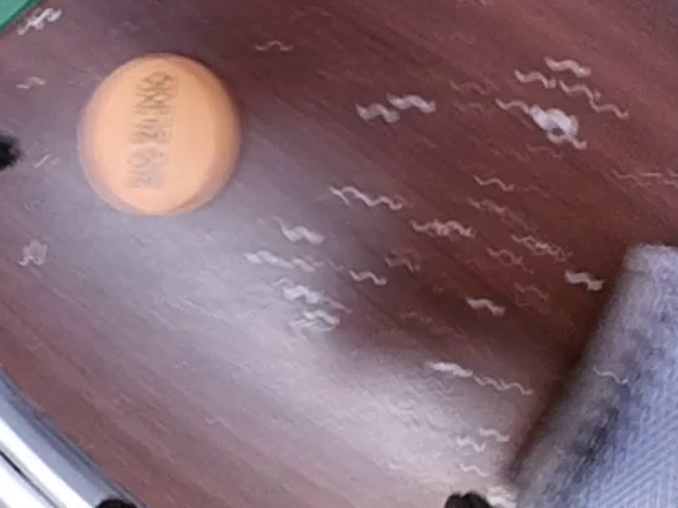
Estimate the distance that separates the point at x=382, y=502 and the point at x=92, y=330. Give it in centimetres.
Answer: Approx. 11.2 cm.
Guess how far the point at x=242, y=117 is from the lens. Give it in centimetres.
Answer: Approx. 16.1 cm.
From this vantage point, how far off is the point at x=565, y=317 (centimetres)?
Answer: Approx. 15.3 cm.
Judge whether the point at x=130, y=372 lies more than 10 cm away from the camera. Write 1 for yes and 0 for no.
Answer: 1
